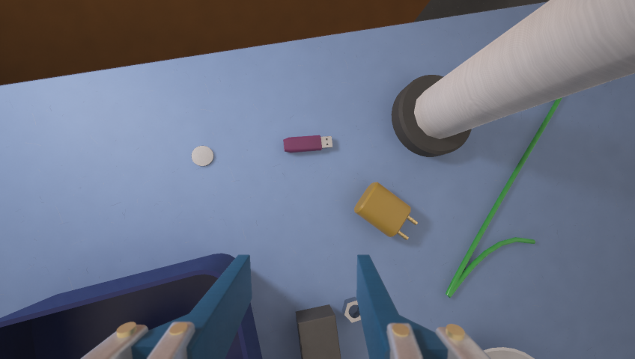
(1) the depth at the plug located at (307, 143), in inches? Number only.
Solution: 10.5
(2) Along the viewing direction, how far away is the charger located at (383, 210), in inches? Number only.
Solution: 10.2
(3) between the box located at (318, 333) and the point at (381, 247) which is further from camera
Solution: point at (381, 247)
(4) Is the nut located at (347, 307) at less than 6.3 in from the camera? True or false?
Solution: False.
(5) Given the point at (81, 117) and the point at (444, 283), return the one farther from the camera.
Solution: point at (444, 283)
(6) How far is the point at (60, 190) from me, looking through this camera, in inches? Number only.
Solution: 9.2
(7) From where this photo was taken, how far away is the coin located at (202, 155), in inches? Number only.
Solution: 10.1
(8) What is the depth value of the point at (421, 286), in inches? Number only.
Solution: 11.2
